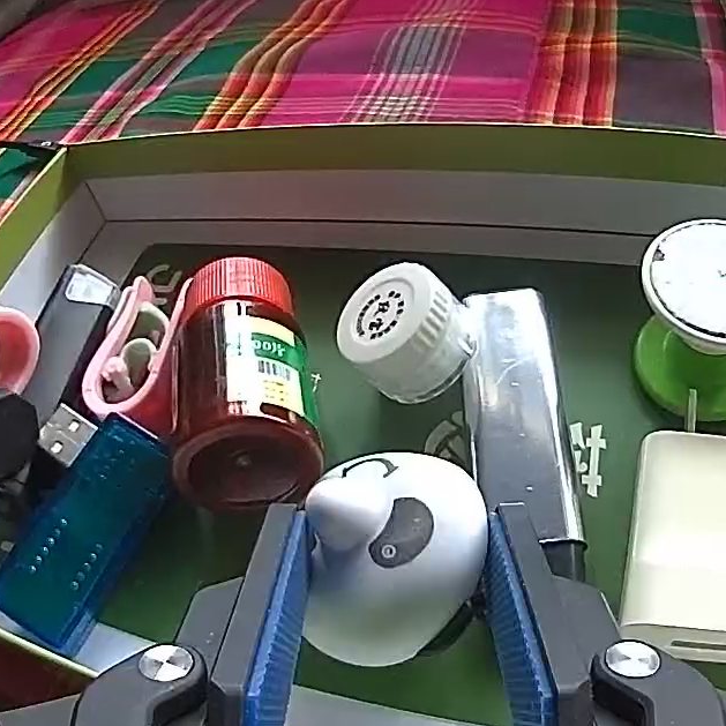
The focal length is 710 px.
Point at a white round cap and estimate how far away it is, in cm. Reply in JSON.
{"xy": [403, 331], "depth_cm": 14.8}
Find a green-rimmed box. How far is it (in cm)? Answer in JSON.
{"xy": [556, 211], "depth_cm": 18.3}
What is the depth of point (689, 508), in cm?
11.8
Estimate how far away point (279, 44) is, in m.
0.298
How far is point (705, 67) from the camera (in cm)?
23.7
